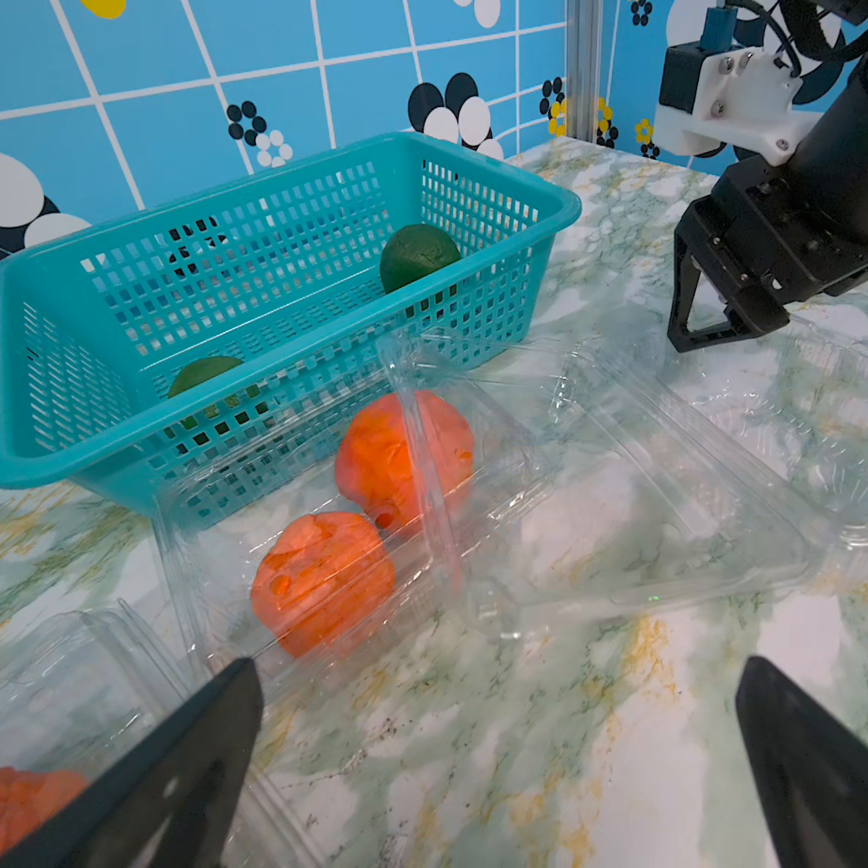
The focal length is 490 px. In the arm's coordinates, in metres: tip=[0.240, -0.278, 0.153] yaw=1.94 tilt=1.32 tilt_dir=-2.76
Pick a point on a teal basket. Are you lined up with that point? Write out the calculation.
Teal basket: pixel (241, 273)
Where the gripper would land if lowered vertically: (518, 839)
Offset right in the picture ≈ -0.229 m
Offset up in the picture ≈ 0.367 m
Picture right, in the arm's axes = (cos(yaw), sin(yaw)) = (cos(1.94), sin(1.94)) = (-0.361, 0.933)
Picture up, in the arm's axes = (-sin(yaw), cos(yaw)) = (-0.933, -0.361)
Move = offset right × picture right + offset up × picture up = -0.229 × (-0.361, 0.933) + 0.367 × (-0.933, -0.361) = (-0.260, -0.346) m
Goal = tip + move = (0.240, -0.278) + (-0.260, -0.346) = (-0.020, -0.624) m
Distance to move = √((-0.260)² + (-0.346)²) = 0.433 m
Lined up (within 0.02 m)? 0.433 ≥ 0.02, so no
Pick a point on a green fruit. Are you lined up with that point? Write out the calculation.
Green fruit: pixel (419, 251)
Where the gripper would land if lowered vertically: (518, 839)
Offset right in the picture ≈ -0.056 m
Offset up in the picture ≈ 0.320 m
Picture right, in the arm's axes = (cos(yaw), sin(yaw)) = (cos(1.94), sin(1.94)) = (-0.361, 0.933)
Picture up, in the arm's axes = (-sin(yaw), cos(yaw)) = (-0.933, -0.361)
Move = offset right × picture right + offset up × picture up = -0.056 × (-0.361, 0.933) + 0.320 × (-0.933, -0.361) = (-0.278, -0.168) m
Goal = tip + move = (0.240, -0.278) + (-0.278, -0.168) = (-0.038, -0.446) m
Distance to move = √((-0.278)² + (-0.168)²) = 0.325 m
Lined up (within 0.02 m)? 0.325 ≥ 0.02, so no
